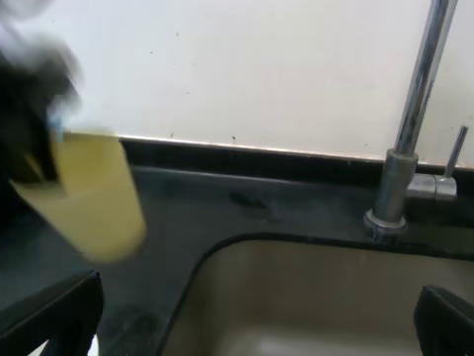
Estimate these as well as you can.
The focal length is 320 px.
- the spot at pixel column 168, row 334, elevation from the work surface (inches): 0.0
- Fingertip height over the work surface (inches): 6.5
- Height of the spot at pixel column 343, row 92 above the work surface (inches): 5.6
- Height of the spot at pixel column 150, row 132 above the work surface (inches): 2.4
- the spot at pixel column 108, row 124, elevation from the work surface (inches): 2.7
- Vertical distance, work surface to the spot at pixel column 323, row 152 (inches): 2.0
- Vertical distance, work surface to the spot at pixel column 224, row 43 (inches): 7.8
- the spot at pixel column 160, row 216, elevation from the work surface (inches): 0.0
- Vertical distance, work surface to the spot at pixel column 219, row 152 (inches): 1.7
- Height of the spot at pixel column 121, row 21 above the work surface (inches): 8.8
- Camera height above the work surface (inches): 9.5
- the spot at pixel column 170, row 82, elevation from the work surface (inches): 5.5
